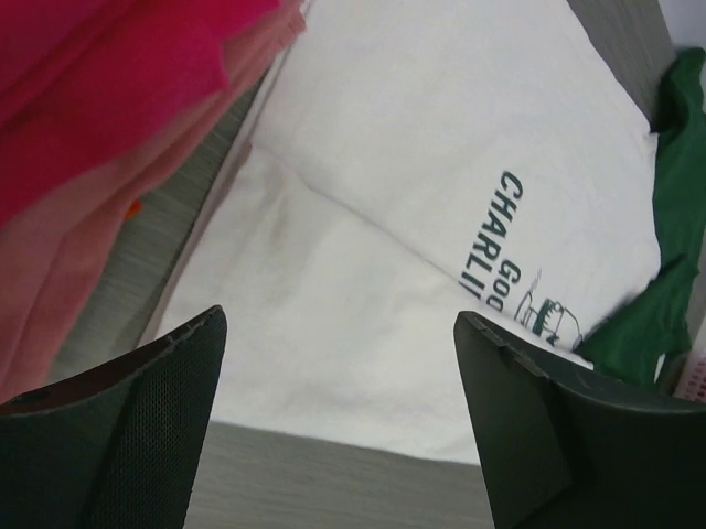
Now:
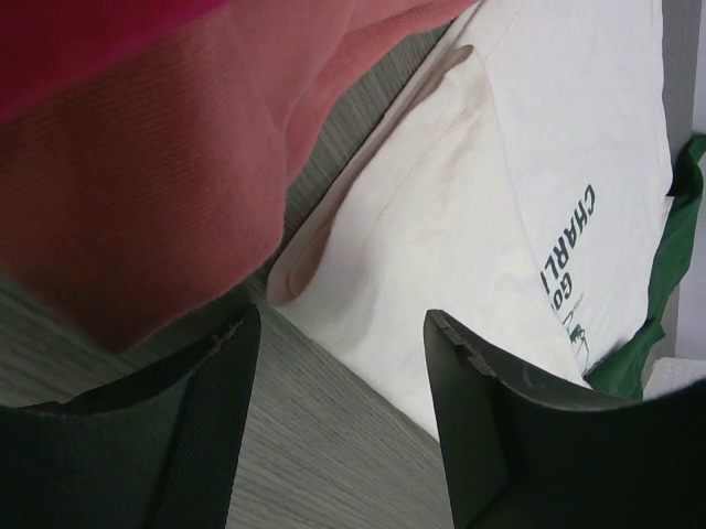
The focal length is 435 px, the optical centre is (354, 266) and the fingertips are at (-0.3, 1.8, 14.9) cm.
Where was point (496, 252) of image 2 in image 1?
[382, 278]
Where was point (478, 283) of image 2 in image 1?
[367, 313]
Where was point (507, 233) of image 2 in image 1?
[387, 258]
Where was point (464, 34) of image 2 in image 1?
[257, 128]
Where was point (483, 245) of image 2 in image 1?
[360, 279]
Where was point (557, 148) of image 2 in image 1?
[437, 159]
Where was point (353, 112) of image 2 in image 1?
[159, 235]
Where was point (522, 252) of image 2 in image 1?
[414, 268]
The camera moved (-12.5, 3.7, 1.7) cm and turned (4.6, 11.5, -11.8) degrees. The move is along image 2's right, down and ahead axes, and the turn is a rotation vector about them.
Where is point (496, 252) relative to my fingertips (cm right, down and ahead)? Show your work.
Same point in image 1: (382, 278)
Lens distortion: small
Without the rotation = (382, 278) rotated by (-4.6, -11.5, 11.8) degrees = (288, 310)
Parallax in x = 288 - 496 = -208 px
Pixels from centre = 288 - 354 = -66 px
Depth = (focal length × move right - pixels from centre × move ahead) / parallax = (435 × (-12.5) - (-66) × 1.7) / (-208) = (-5437.5 - (-112.2)) / (-208) = -5325.3 / (-208) = 25.6 cm
Right of the camera = (x - centre x) × depth / focal length = (496 - 354) × 25.6 / 435 = 8.4 cm
Down from the camera = (y - centre y) × depth / focal length = (252 - 266) × 25.6 / 435 = -0.8 cm
From the fingertips = (right, down, depth) - fingertips = (8.4, -0.8, 25.6) - (-0.3, 1.8, 14.9) = (8.7, -2.6, 10.7) cm
Between the fingers? no
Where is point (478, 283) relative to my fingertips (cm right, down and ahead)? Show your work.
Same point in image 1: (367, 313)
Lens distortion: small
Without the rotation = (367, 313) rotated by (-4.6, -11.5, 11.8) degrees = (265, 342)
Parallax in x = 265 - 478 = -213 px
Pixels from centre = 265 - 354 = -89 px
Depth = (focal length × move right - pixels from centre × move ahead) / parallax = (435 × (-12.5) - (-89) × 1.7) / (-213) = (-5437.5 - (-151.3)) / (-213) = -5286.2 / (-213) = 24.8 cm
Right of the camera = (x - centre x) × depth / focal length = (478 - 354) × 24.8 / 435 = 7.1 cm
Down from the camera = (y - centre y) × depth / focal length = (283 - 266) × 24.8 / 435 = 1.0 cm
From the fingertips = (right, down, depth) - fingertips = (7.1, 1.0, 24.8) - (-0.3, 1.8, 14.9) = (7.4, -0.8, 9.9) cm
Between the fingers? no
